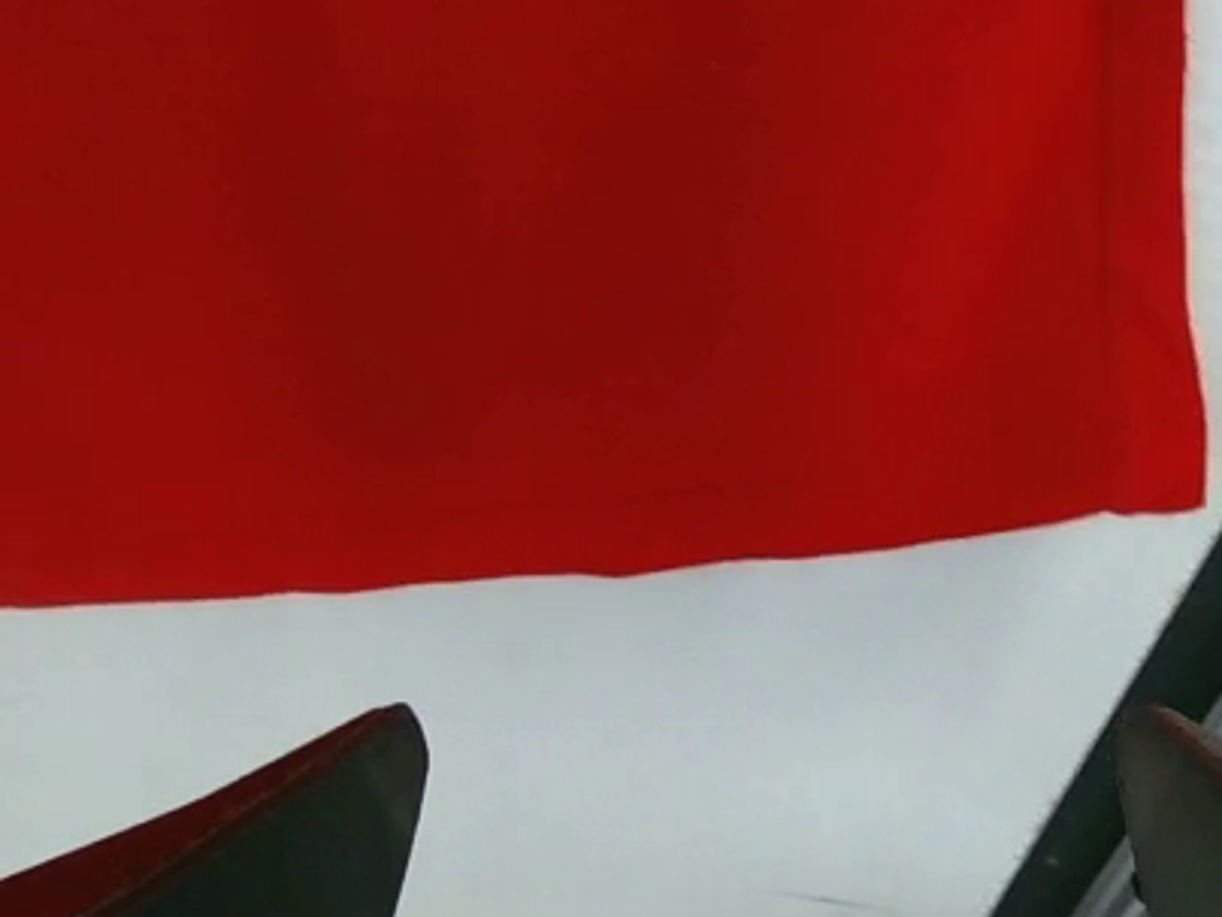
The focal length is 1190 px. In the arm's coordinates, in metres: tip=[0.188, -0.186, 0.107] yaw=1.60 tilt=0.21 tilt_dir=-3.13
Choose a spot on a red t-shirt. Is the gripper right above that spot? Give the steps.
Red t-shirt: pixel (497, 219)
Where the gripper would land: (768, 366)
Gap right in the picture ~ -0.047 m
Gap up in the picture ~ 0.030 m
Picture right, in the arm's axes = (cos(yaw), sin(yaw)) = (cos(1.60), sin(1.60)) = (-0.029, 1.000)
Picture up, in the arm's axes = (-sin(yaw), cos(yaw)) = (-1.000, -0.029)
Move = gap right * picture right + gap up * picture up = -0.047 * (-0.029, 1.000) + 0.030 * (-1.000, -0.029) = (-0.029, -0.048) m
Goal = tip + move = (0.188, -0.186) + (-0.029, -0.048) = (0.159, -0.234) m
Distance to move = sqrt((-0.029)**2 + (-0.048)**2) = 0.056 m
Lined up (within 0.02 m)? 0.056 >= 0.02, so no
